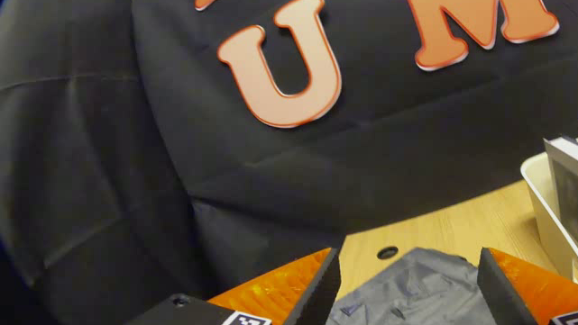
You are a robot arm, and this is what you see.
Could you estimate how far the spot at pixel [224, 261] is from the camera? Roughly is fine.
The spot at pixel [224, 261] sits 90 cm from the camera.

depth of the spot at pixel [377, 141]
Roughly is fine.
The depth at the spot at pixel [377, 141] is 66 cm.

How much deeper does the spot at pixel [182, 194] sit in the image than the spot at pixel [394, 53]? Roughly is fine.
The offset in depth of the spot at pixel [182, 194] relative to the spot at pixel [394, 53] is 38 cm.

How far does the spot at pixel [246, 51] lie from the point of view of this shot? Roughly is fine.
In this image, the depth of the spot at pixel [246, 51] is roughly 74 cm.

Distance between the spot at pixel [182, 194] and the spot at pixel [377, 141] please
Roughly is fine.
The distance from the spot at pixel [182, 194] to the spot at pixel [377, 141] is 68 cm.

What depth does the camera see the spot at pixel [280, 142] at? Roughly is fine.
The spot at pixel [280, 142] sits 78 cm from the camera.

